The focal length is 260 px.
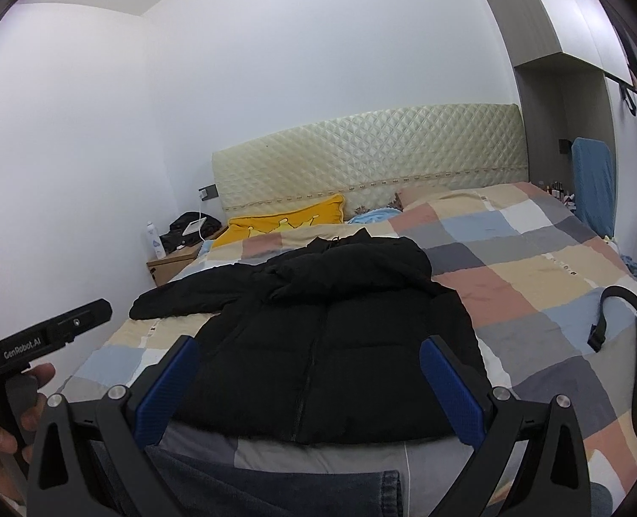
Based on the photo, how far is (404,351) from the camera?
384mm

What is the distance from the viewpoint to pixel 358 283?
569 millimetres

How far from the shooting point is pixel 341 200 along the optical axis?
4.092 ft

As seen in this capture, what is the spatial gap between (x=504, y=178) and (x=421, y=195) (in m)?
0.533

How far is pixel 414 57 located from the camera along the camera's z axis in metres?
0.998

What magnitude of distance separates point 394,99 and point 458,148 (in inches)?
16.00

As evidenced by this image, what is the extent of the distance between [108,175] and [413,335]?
162.5 centimetres

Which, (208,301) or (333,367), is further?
(208,301)

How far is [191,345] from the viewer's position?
0.330 feet

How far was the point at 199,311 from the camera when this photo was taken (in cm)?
71.3

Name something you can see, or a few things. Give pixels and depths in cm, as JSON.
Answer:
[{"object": "black jacket", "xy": [325, 343], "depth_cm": 44.9}]

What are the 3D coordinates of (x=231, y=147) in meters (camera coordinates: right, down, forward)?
(-0.480, -0.627, 1.315)

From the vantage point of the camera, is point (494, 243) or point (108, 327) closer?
point (494, 243)

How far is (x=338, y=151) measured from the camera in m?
1.219

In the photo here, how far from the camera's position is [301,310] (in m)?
0.574

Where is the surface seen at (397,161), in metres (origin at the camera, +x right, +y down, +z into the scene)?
(0.390, -0.473, 1.176)

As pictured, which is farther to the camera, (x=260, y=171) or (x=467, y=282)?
(x=260, y=171)

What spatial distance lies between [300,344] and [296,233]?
25.24 inches
